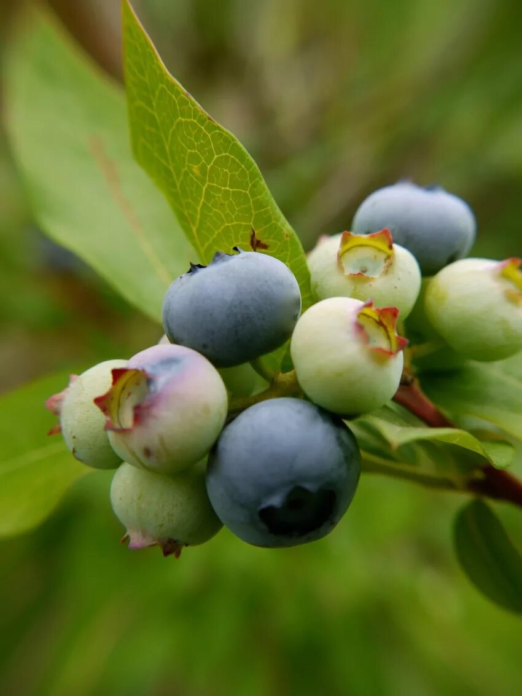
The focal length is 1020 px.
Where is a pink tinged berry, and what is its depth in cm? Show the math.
Location: (165, 408)
Endpoints: (127, 460), (201, 355)
Apparent size = √((201 - 127)² + (460 - 355)²) = 128 px
True size ≈ 1.1 cm
Distance from the camera = focal length × true size / apparent size = 1020 × 1.1 / 128 = 8.8 cm
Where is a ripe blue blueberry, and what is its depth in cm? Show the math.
Location: (283, 472)
Endpoints: (218, 516), (347, 429)
Apparent size = √((347 - 218)² + (516 - 429)²) = 156 px
True size ≈ 1.3 cm
Distance from the camera = focal length × true size / apparent size = 1020 × 1.3 / 156 = 8.5 cm
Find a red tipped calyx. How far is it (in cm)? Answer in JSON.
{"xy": [123, 398], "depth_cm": 8.9}
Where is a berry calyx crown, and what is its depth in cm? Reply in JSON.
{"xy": [365, 253], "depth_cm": 9.9}
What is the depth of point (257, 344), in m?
0.092
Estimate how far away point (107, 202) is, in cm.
14.6
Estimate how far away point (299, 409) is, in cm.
8.8
